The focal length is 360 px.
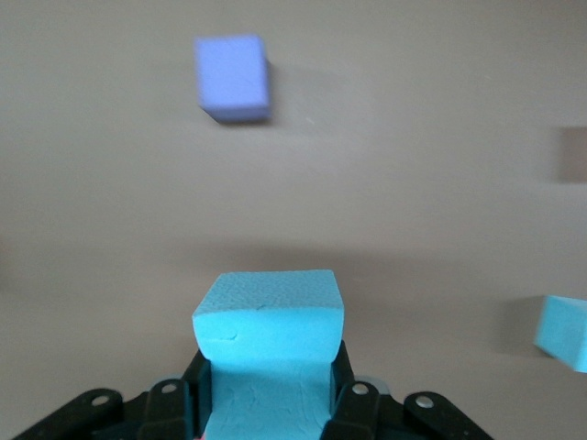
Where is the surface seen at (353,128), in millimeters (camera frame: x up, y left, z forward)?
(100, -60, 374)

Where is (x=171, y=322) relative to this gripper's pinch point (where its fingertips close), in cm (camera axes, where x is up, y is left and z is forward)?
(-4.8, 13.0, 23.4)

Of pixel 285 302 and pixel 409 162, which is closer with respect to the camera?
pixel 285 302

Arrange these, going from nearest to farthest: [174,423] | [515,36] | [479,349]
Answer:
[174,423], [515,36], [479,349]

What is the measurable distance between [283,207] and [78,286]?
245 mm

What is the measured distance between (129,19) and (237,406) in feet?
1.27

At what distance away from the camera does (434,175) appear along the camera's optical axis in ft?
1.25

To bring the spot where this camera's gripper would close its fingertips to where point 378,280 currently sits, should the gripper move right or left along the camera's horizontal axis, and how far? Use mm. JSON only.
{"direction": "right", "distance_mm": 101}

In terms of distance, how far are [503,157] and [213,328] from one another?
371 mm

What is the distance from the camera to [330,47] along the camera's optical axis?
36.4cm

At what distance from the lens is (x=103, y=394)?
10.9 cm

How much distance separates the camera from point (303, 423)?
134 millimetres

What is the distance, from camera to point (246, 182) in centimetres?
38.0

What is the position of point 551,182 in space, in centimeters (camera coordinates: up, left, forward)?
(4.5, -27.8, 38.3)

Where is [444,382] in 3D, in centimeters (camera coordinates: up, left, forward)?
(-18.5, -17.2, 41.1)

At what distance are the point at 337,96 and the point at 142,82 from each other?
20.3cm

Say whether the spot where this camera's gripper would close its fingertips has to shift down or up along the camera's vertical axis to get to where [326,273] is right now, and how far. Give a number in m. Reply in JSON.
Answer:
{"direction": "up", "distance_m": 0.036}

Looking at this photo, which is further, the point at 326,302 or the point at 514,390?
the point at 514,390

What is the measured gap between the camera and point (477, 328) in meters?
0.40

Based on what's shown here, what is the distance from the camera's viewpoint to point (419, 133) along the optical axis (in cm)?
37.5

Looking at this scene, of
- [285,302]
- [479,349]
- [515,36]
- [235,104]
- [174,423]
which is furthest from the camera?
[479,349]

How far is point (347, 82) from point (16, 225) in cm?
38.7

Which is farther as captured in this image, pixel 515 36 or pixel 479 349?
pixel 479 349

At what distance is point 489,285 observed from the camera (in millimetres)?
397

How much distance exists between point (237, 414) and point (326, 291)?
0.06m

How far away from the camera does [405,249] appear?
0.39 meters

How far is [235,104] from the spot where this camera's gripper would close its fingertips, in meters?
0.23
